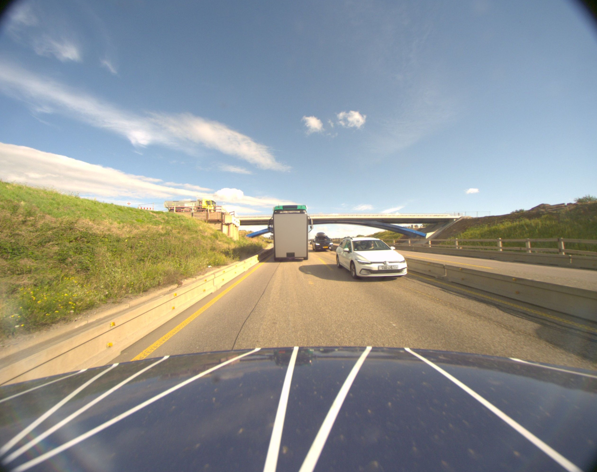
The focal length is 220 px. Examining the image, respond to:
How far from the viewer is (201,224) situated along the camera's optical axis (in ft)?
102

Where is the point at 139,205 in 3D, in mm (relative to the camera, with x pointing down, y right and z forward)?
(-5286, -27375, 37001)

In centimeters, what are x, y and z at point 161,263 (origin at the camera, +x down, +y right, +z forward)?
(119, -593, 924)

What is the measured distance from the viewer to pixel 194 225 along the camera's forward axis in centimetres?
2869

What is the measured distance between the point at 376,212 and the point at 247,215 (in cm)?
3914

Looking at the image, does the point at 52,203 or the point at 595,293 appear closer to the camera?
the point at 595,293

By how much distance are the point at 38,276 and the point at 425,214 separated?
7805 cm

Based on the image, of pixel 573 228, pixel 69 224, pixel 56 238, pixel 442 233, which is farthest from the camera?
pixel 442 233

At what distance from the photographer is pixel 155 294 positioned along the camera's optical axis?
6.46m

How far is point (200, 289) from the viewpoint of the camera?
5.63 m

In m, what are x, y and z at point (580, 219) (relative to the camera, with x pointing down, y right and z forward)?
(-2.65, 46.94, 36.36)

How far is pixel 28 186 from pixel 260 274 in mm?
18980

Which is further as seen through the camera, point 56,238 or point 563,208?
point 563,208

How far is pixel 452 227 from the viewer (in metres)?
65.1

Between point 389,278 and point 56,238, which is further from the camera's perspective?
point 56,238

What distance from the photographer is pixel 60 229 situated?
34.4 ft

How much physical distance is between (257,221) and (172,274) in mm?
59141

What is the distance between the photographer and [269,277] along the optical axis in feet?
29.9

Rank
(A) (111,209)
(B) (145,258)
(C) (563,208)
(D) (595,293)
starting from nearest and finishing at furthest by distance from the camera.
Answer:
(D) (595,293) < (B) (145,258) < (A) (111,209) < (C) (563,208)

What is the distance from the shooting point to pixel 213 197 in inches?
1453

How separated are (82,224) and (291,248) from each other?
45.6 ft

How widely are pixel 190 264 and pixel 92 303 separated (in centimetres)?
602

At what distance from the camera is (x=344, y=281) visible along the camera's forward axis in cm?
804
